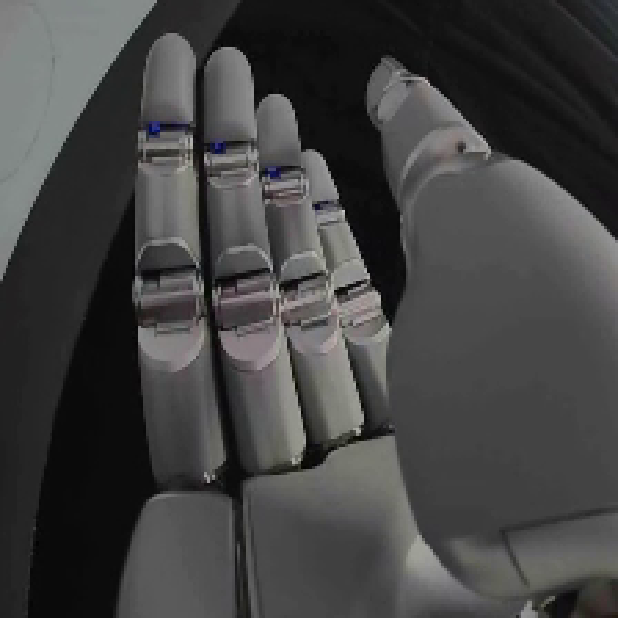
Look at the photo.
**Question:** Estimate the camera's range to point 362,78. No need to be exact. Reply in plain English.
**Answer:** The camera's distance to point 362,78 comes out to 64 cm.

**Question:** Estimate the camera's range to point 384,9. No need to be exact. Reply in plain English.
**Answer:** The camera's distance to point 384,9 comes out to 71 cm.

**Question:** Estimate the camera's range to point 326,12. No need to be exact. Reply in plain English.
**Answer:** The camera's distance to point 326,12 comes out to 66 cm.

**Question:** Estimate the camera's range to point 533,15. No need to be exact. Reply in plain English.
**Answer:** The camera's distance to point 533,15 comes out to 88 cm.

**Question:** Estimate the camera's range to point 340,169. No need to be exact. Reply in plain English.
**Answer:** The camera's distance to point 340,169 comes out to 59 cm.

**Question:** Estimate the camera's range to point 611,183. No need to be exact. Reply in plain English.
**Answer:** The camera's distance to point 611,183 comes out to 78 cm.

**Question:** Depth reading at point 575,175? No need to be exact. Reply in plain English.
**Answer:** The camera's distance to point 575,175 comes out to 74 cm.

